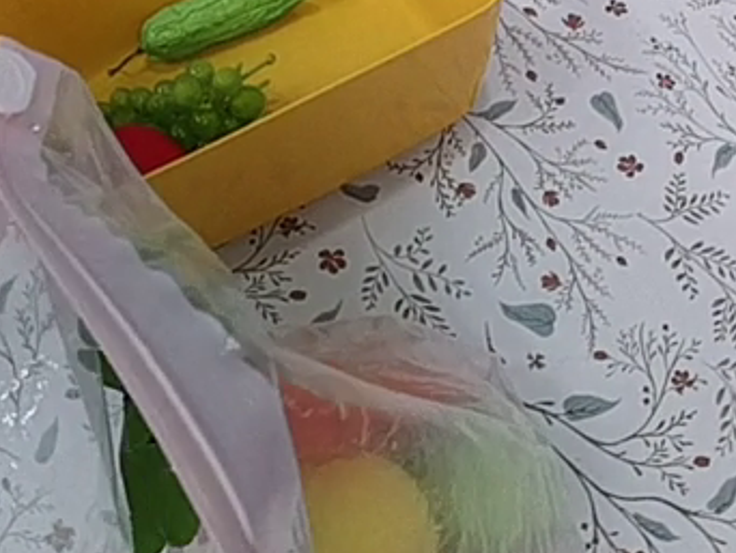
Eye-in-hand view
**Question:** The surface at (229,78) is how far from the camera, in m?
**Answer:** 0.431 m

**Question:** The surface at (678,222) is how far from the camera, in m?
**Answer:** 0.431 m

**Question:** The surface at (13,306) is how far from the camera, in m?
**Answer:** 0.435 m

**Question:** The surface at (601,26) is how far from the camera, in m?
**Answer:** 0.499 m

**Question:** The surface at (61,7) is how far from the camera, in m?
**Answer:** 0.438 m

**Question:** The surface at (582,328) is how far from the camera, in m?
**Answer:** 0.408 m

